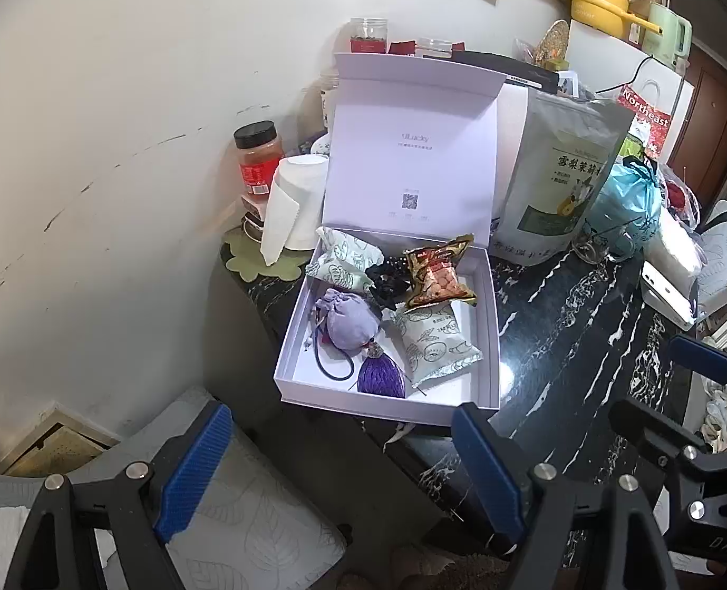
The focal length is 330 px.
Q1. Is the tassel at column 380, row 376 less than 20 centimeters from the camera?
A1. no

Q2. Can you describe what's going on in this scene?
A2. An open lilac box sits on a black marble-patterned table, holding small snack packs, a black band and a purple drawstring pouch with a tassel. Around it are a white roll, jars, a large grey-green pouch and other odds and ends against a scuffed wall. Black gripper parts with blue pads show at the bottom, near a grey leaf-patterned cushion.

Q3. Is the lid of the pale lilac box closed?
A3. No, its lid is standing open.

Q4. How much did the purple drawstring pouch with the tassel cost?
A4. The photo can't show its price.

Q5. Distance of the paper roll at column 294, row 203 from camera < 63 centimeters?
A5. yes

